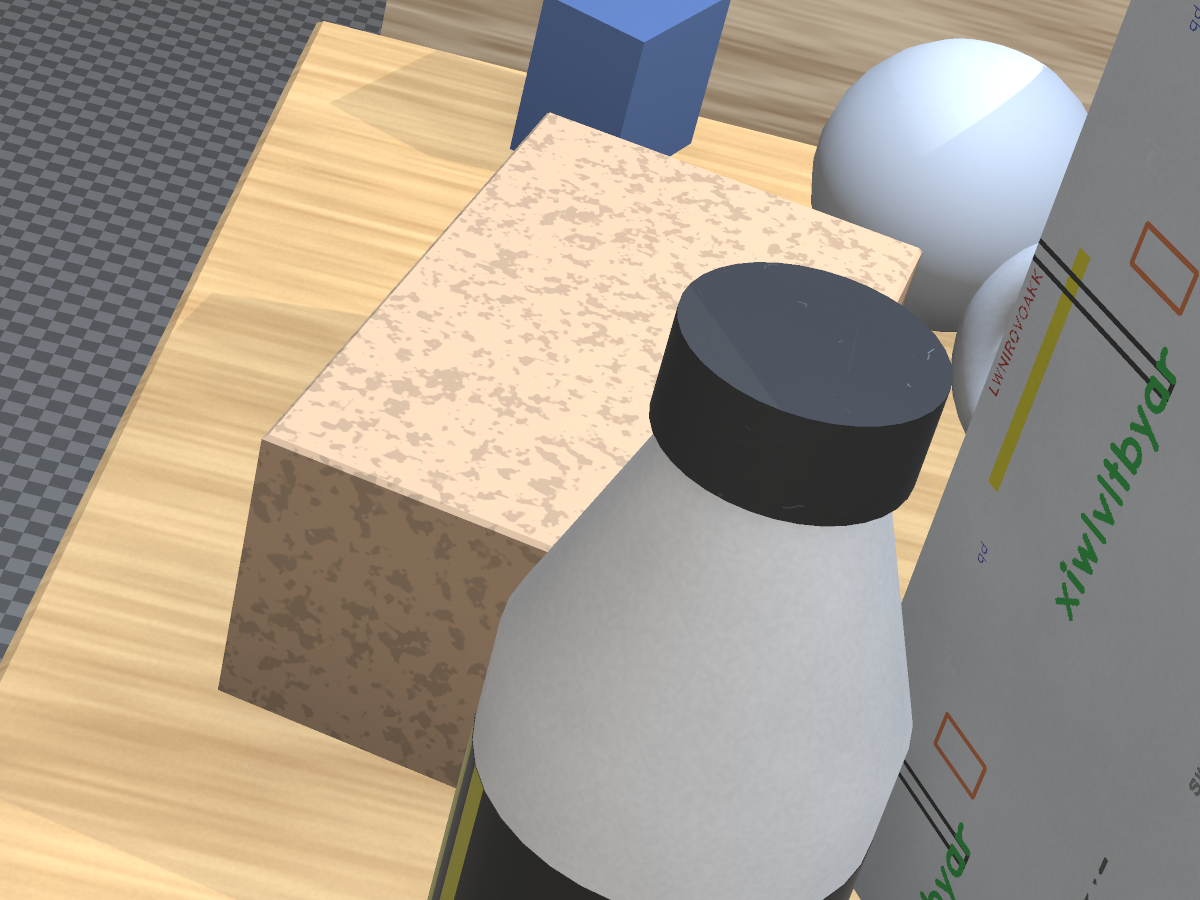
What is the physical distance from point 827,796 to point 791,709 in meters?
0.01

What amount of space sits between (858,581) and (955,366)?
0.23 m

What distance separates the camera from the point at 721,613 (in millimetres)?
259

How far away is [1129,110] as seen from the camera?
33.6 centimetres

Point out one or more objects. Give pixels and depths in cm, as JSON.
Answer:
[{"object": "ball", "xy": [949, 162], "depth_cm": 52.8}]

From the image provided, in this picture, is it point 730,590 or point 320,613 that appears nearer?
point 730,590

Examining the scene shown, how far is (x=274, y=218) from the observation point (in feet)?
1.80

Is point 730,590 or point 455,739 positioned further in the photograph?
point 455,739

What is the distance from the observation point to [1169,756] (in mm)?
338

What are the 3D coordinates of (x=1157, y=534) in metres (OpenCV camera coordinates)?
(0.077, 0.012, 0.337)

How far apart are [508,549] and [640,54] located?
0.21 m

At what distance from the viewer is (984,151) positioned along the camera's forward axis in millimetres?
528

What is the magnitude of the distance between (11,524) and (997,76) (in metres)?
1.30

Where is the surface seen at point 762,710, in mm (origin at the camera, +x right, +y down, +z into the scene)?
(17, 28, 262)

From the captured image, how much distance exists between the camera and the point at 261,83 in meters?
2.32

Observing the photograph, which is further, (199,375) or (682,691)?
(199,375)

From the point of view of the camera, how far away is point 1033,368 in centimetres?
36.0

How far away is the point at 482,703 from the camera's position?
286 millimetres
